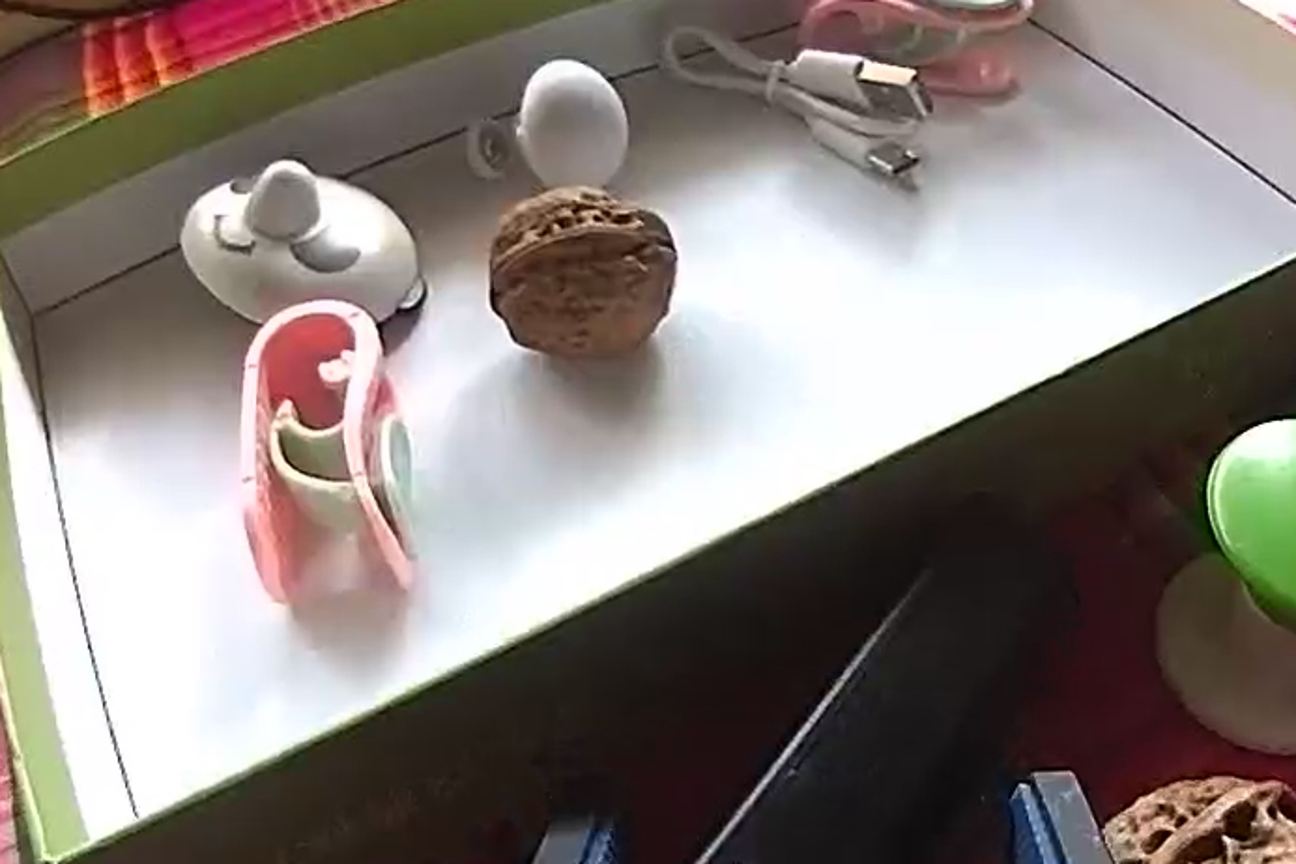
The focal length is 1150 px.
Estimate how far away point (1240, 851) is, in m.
0.112
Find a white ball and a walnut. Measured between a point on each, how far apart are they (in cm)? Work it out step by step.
White ball: at (576, 133), depth ≈ 19.5 cm
Walnut: at (576, 259), depth ≈ 16.7 cm
Offset across the image ≈ 3.1 cm
Depth offset = 19.5 - 16.7 = 2.8 cm
Total distance = sqrt(offset across the image^2 + depth offset^2) = sqrt(3.1^2 + 2.8^2) = 4.2 cm
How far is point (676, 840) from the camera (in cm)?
13.4
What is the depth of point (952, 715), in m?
0.122
